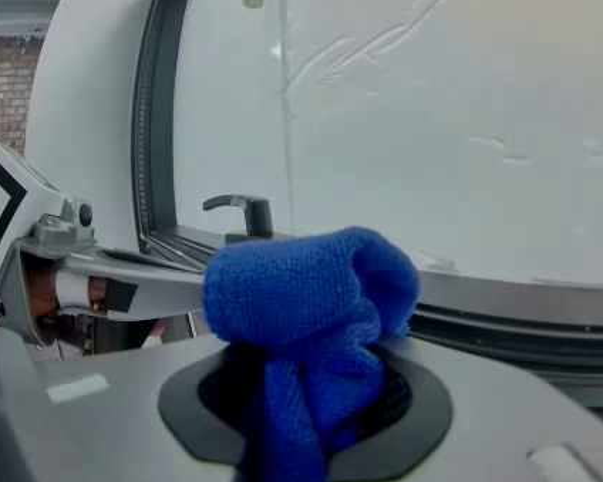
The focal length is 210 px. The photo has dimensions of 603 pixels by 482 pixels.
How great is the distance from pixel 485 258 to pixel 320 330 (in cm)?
13.9

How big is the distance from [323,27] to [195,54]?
1.177 feet

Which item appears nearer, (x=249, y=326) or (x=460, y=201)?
(x=249, y=326)

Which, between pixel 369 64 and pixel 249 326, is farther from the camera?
pixel 369 64

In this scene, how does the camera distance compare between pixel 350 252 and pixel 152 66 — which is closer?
pixel 350 252

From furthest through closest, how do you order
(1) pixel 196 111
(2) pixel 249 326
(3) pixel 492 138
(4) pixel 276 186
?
(1) pixel 196 111
(4) pixel 276 186
(3) pixel 492 138
(2) pixel 249 326

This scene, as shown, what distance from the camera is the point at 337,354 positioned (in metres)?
0.068

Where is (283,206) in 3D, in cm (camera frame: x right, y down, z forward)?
(-2.1, -3.9, 24.5)

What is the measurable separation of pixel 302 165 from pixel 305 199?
36 mm

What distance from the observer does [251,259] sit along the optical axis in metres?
0.070

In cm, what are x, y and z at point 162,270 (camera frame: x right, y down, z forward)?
(-9.5, 2.2, 13.3)

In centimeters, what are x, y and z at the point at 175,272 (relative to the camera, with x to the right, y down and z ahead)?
(-8.9, 2.3, 14.0)

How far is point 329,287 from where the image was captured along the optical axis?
0.064 m

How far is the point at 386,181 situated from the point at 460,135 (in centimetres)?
6.6

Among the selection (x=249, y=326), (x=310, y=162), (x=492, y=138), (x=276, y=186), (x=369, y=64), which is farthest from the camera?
(x=276, y=186)

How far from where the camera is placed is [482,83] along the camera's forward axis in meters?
0.097

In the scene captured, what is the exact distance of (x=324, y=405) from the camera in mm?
68

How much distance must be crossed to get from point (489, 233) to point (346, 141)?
0.455ft

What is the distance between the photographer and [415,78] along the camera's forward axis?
126mm

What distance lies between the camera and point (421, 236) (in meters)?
0.154

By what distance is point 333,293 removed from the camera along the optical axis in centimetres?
6.4

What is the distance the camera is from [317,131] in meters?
0.194

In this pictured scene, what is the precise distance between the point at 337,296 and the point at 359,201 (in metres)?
0.135
